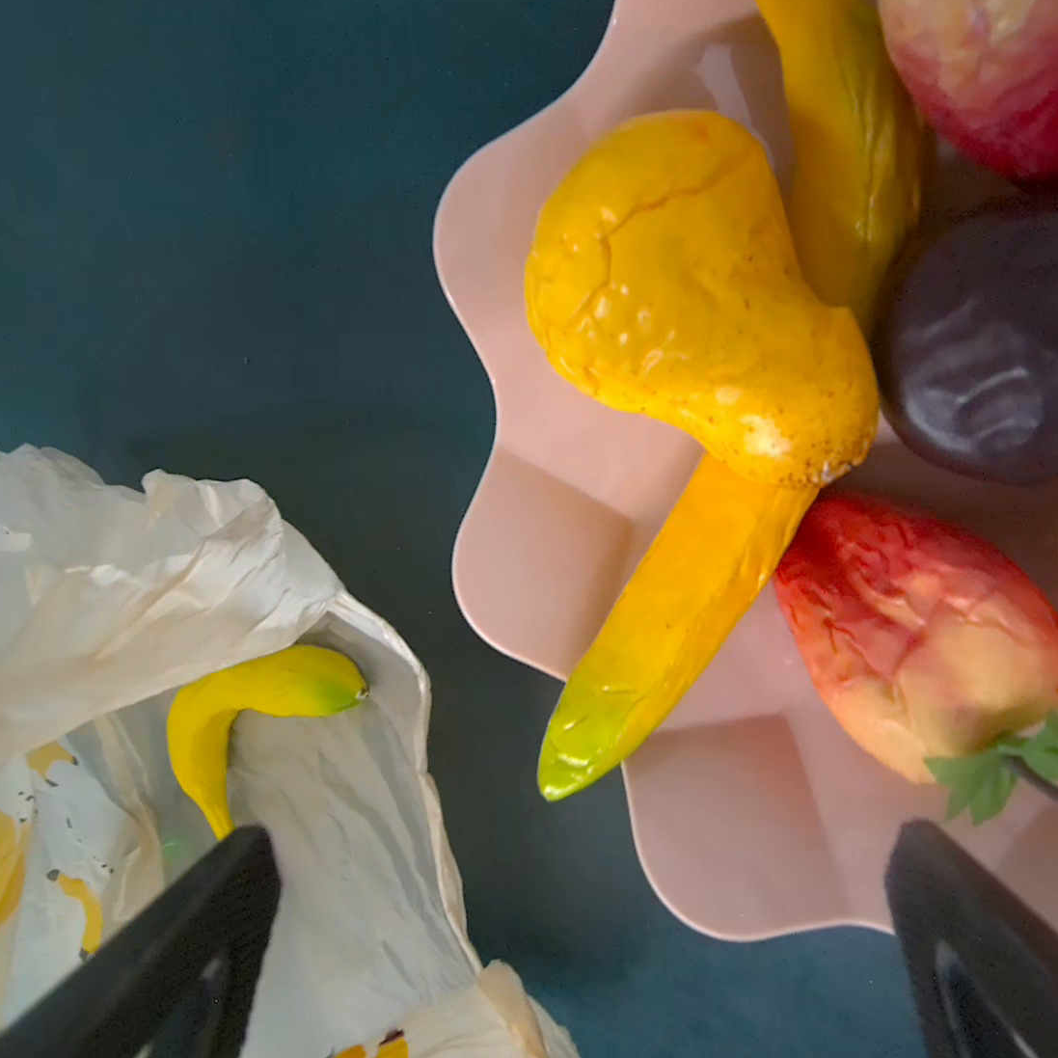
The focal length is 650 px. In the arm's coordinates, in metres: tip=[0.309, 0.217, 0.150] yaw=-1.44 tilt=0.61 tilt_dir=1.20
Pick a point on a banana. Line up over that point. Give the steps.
Banana: at (665, 636)
Spot straight below the gripper: (752, 639)
Offset right in the picture ≈ -0.014 m
Offset up in the picture ≈ 0.008 m
Picture right, in the arm's axes = (cos(yaw), sin(yaw)) = (cos(-1.44), sin(-1.44)) = (0.130, -0.991)
Picture up, in the arm's axes = (-sin(yaw), cos(yaw)) = (0.991, 0.130)
Move = offset right × picture right + offset up × picture up = -0.014 × (0.130, -0.991) + 0.008 × (0.991, 0.130) = (0.006, 0.015) m
New position = tip + move = (0.309, 0.217) + (0.006, 0.015) = (0.315, 0.232) m
Distance to move = √(0.006² + 0.015²) = 0.016 m
Lined up before moving (within 0.02 m)? 0.016 < 0.02, so yes
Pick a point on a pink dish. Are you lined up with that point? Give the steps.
Pink dish: at (527, 553)
Spot straight below the gripper: (752, 639)
Offset right in the picture ≈ -0.063 m
Offset up in the picture ≈ 0.018 m
Picture right, in the arm's axes = (cos(yaw), sin(yaw)) = (cos(-1.44), sin(-1.44)) = (0.130, -0.991)
Picture up, in the arm's axes = (-sin(yaw), cos(yaw)) = (0.991, 0.130)
Move = offset right × picture right + offset up × picture up = -0.063 × (0.130, -0.991) + 0.018 × (0.991, 0.130) = (0.010, 0.065) m
New position = tip + move = (0.309, 0.217) + (0.010, 0.065) = (0.319, 0.282) m
Distance to move = √(0.010² + 0.065²) = 0.066 m
Lined up (within 0.02 m)? 0.066 ≥ 0.02, so no
